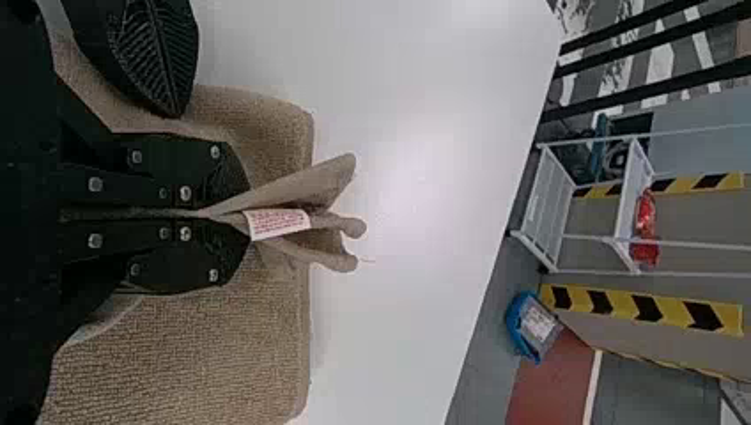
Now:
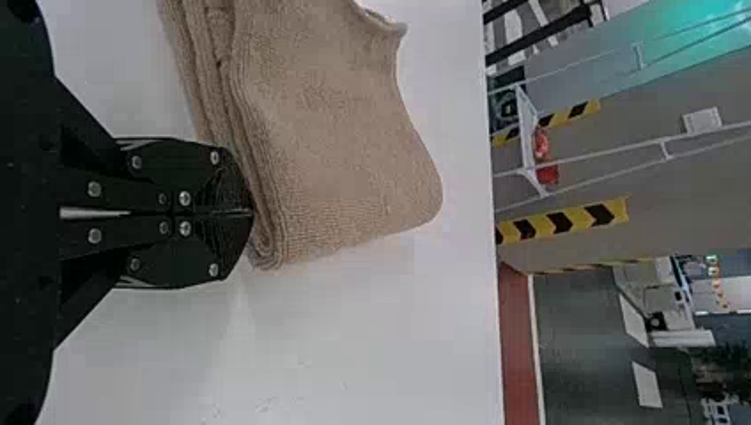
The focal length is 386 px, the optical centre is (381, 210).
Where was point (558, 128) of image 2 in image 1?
[675, 198]
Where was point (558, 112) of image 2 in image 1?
[682, 178]
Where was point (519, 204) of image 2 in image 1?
[600, 273]
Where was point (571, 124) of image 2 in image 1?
[695, 196]
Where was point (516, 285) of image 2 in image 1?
[577, 358]
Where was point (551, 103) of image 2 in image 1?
[676, 166]
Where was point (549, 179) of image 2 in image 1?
[646, 258]
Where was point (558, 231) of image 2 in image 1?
[643, 318]
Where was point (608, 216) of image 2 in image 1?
[714, 322]
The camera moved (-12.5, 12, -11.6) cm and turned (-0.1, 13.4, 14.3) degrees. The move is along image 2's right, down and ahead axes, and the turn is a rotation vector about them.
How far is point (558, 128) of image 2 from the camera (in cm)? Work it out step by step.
In image 1: (675, 198)
Lens distortion: small
Corrected for the turn = (675, 198) rotated by (0.1, -13.4, -14.3) degrees = (543, 146)
Parallax in y = 146 − 128 = 18 px
Pixels from centre = 146 − 210 = -64 px
Depth = (focal length × move down − pixels from centre × move ahead) ÷ parallax = (386 × 12 − (-64) × (-11.6)) ÷ 18 = (4632 − 742.4) ÷ 18 = 3889.6 ÷ 18 = 216.1 cm
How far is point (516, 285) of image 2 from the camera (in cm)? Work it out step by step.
In image 1: (577, 358)
Lens distortion: small
Corrected for the turn = (577, 358) rotated by (0.1, -13.4, -14.3) degrees = (501, 306)
Parallax in y = 306 − 285 = 21 px
Pixels from centre = 306 − 210 = 96 px
Depth = (focal length × move down − pixels from centre × move ahead) ÷ parallax = (386 × 12 − 96 × (-11.6)) ÷ 21 = (4632 − (-1113.6)) ÷ 21 = 5745.6 ÷ 21 = 273.6 cm
